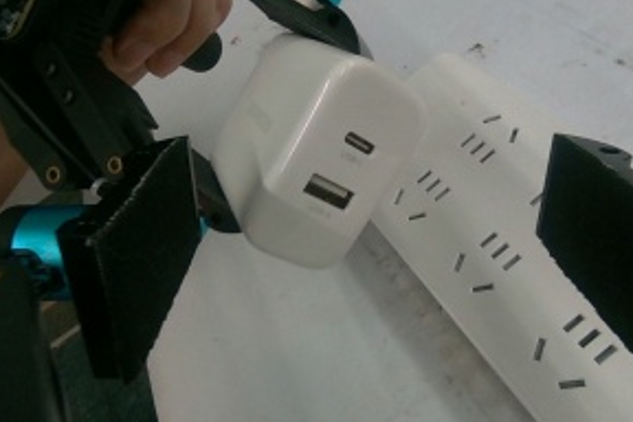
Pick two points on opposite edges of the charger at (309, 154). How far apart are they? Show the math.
True size ≈ 5.4 cm
Edges: (259, 248), (362, 57)
Size in the image = sqrt((362 - 259)^2 + (248 - 57)^2) = 217 px
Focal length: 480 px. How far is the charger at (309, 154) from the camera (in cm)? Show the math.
Distance = focal length * true size / size in the image = 480 * 5.4 / 217 = 11.9 cm
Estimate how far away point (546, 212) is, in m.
0.115
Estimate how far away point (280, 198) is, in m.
0.115
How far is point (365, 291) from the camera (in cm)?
22.8
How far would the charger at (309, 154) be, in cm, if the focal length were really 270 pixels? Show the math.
Distance = focal length * true size / size in the image = 270 * 5.4 / 217 = 6.7 cm
